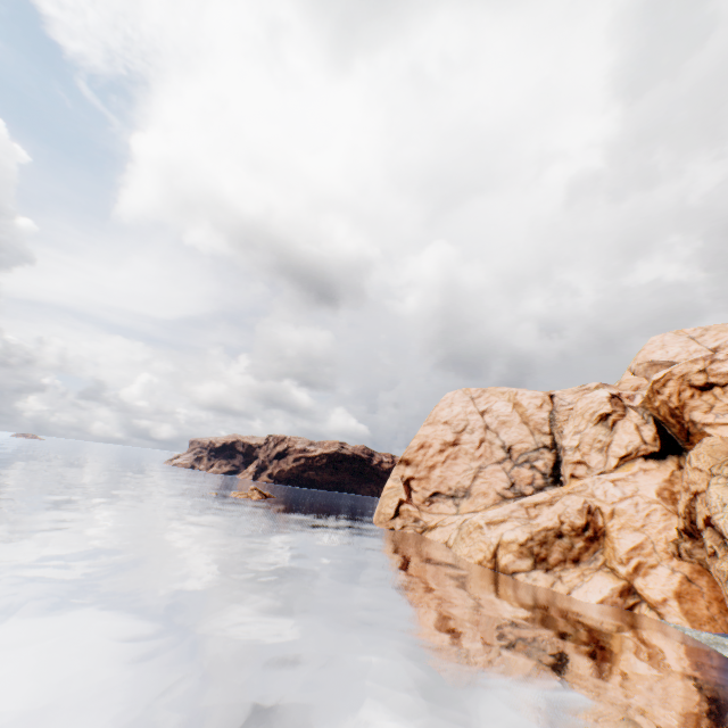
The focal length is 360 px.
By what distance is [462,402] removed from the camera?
75750 mm

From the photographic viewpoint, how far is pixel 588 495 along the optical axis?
39.6 m

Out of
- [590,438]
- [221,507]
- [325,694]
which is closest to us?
[325,694]

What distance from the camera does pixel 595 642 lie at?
22141 millimetres

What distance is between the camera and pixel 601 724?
46.8 feet

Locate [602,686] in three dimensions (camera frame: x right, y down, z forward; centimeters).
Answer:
(1116, 1510, 1705)

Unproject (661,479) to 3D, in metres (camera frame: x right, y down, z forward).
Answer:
(31.79, 12.34, 38.91)

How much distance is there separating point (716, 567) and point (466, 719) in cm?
2341

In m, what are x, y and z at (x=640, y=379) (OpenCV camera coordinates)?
(47.34, 2.62, 62.22)

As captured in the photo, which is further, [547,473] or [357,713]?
[547,473]

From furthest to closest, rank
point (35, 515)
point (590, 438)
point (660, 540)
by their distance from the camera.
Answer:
point (590, 438) → point (35, 515) → point (660, 540)

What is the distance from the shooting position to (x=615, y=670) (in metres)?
18.8

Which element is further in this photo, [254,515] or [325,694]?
[254,515]

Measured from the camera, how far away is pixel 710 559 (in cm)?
2589

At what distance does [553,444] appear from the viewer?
59.8m

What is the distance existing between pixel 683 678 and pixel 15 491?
221ft

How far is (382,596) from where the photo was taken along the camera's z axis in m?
25.4

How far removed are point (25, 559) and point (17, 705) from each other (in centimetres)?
1704

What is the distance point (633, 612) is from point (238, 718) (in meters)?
31.8

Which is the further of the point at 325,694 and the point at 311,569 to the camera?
the point at 311,569

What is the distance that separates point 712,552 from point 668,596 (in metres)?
6.02

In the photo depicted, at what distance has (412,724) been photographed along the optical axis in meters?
12.9

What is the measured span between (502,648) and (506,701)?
5101 mm
